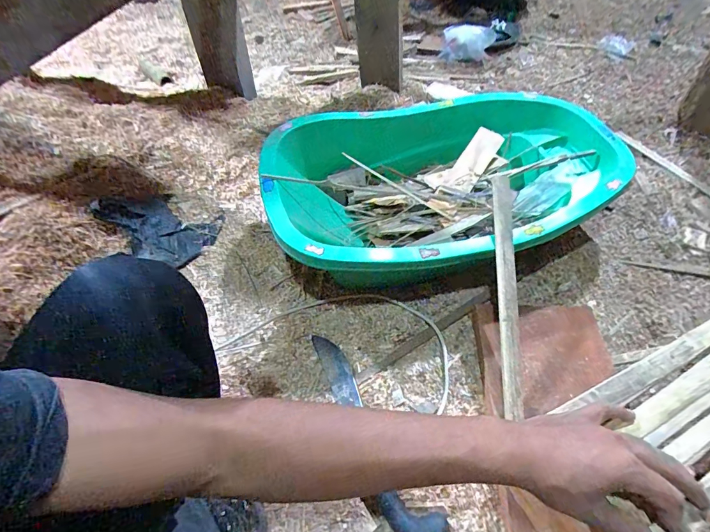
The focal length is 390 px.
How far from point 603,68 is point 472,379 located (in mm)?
1317

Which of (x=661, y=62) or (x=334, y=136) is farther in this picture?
(x=661, y=62)

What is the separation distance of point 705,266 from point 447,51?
1.033 metres

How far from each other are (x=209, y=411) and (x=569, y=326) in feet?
2.012

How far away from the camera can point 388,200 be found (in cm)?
79.7

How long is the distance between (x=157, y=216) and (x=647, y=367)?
2.895 ft

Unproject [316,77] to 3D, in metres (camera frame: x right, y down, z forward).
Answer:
(-0.135, -0.658, 1.353)

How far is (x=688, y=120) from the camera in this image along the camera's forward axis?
99.6cm

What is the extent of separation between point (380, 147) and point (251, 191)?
1.090ft

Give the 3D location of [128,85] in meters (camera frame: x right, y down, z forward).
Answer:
(-0.836, -0.667, 1.431)

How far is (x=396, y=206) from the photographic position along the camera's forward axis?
776 millimetres

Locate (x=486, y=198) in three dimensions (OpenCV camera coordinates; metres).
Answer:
(0.264, -0.135, 0.777)

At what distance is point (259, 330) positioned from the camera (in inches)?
28.75

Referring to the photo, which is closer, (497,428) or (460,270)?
(497,428)

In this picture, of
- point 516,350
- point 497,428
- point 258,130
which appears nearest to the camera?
point 497,428

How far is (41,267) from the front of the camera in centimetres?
70.8

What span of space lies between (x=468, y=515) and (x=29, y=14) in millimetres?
948

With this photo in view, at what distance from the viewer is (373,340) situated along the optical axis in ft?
2.298

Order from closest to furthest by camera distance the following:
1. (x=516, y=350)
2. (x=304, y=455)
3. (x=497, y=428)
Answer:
1. (x=304, y=455)
2. (x=497, y=428)
3. (x=516, y=350)

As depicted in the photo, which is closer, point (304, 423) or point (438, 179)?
point (304, 423)

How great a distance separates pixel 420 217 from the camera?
0.769 meters

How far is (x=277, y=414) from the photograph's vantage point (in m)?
0.300

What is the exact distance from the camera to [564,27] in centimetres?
155.2
